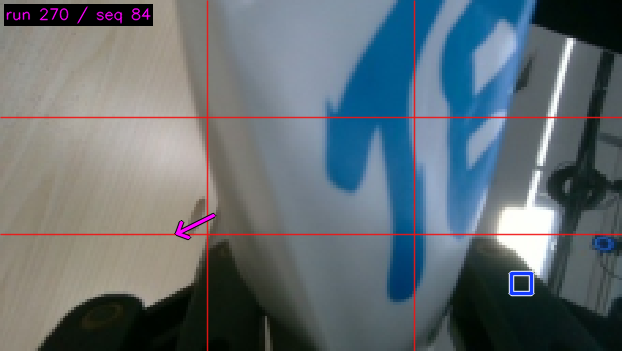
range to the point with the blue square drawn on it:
0.07 m
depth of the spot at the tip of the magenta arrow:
0.39 m
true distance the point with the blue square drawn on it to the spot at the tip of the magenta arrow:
0.38 m
